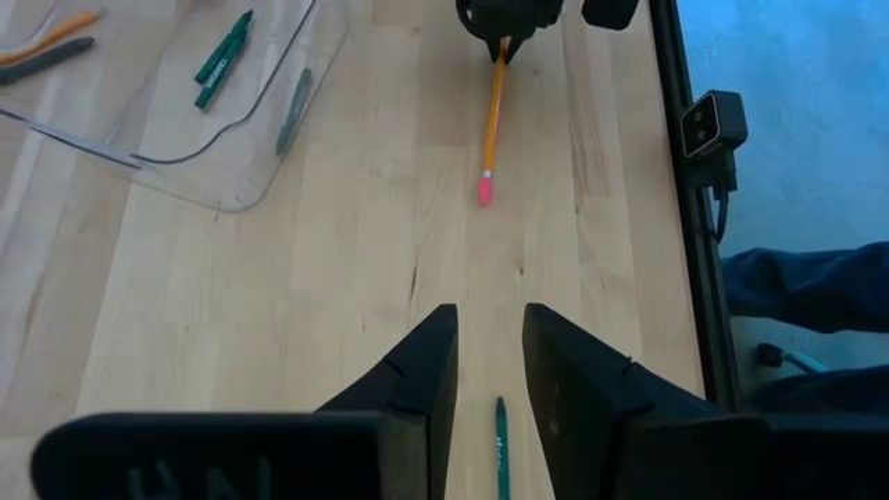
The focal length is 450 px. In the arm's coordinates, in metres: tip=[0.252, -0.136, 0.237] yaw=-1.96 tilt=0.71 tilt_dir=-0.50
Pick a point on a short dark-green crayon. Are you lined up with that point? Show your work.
Short dark-green crayon: at (500, 452)
Where the gripper would land if it went straight down: (431, 394)
Offset right in the picture ≈ 0.052 m
Offset up in the picture ≈ -0.040 m
Picture right, in the arm's axes = (cos(yaw), sin(yaw)) = (cos(-1.96), sin(-1.96)) = (-0.379, -0.925)
Picture up, in the arm's axes = (-sin(yaw), cos(yaw)) = (0.925, -0.379)
Move = offset right · picture right + offset up · picture up = 0.052 · (-0.379, -0.925) + (-0.040) · (0.925, -0.379) = (-0.057, -0.033) m
Goal = tip + move = (0.252, -0.136) + (-0.057, -0.033) = (0.195, -0.169) m
Distance to move = √((-0.057)² + (-0.033)²) = 0.066 m
Lined up (within 0.02 m)? 0.066 ≥ 0.02, so no
